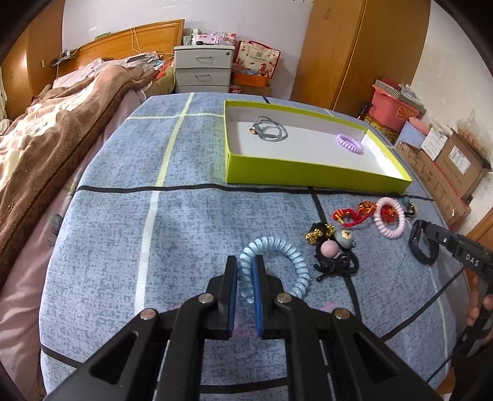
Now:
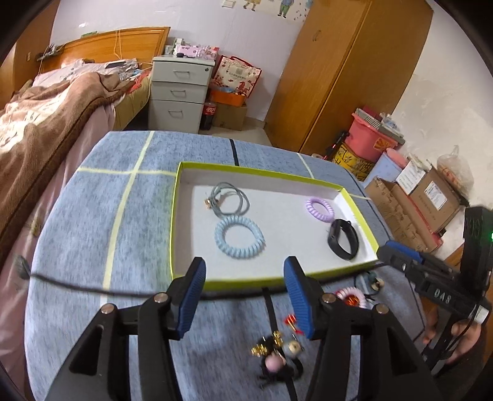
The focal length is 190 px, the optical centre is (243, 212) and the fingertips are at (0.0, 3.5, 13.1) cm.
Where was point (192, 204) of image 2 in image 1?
[237, 131]
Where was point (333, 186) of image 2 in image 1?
[358, 127]
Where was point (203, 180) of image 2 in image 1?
[245, 117]
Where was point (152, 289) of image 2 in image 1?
[207, 181]
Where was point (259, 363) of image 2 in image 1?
[314, 252]
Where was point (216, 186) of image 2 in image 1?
[258, 118]
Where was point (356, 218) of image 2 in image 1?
[383, 153]
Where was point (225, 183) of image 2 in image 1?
[265, 117]
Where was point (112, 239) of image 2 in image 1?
[167, 153]
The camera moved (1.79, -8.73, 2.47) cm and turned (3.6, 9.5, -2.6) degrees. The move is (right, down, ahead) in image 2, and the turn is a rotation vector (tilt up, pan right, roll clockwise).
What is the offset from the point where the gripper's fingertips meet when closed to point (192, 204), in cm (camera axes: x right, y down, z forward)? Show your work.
Same point in image 1: (237, 131)
Lens distortion: too large to triangulate
Depth by eye ≈ 22.2 cm
Right of the camera ≈ -6.2 cm
Down from the camera ≈ -0.9 cm
From the fingertips = (right, down, depth) − fingertips = (-6.2, -0.9, 22.2) − (0.0, 3.5, 13.1) = (-6.2, -4.4, 9.1) cm
Between the fingers? no
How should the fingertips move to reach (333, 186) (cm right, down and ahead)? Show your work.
Same point in image 1: (358, 127)
Lens distortion: too large to triangulate
Depth by eye ≈ 30.1 cm
Right of the camera ≈ 15.5 cm
Down from the camera ≈ -4.5 cm
From the fingertips = (right, down, depth) − fingertips = (15.5, -4.5, 30.1) − (0.0, 3.5, 13.1) = (15.5, -8.0, 17.0) cm
Between the fingers? no
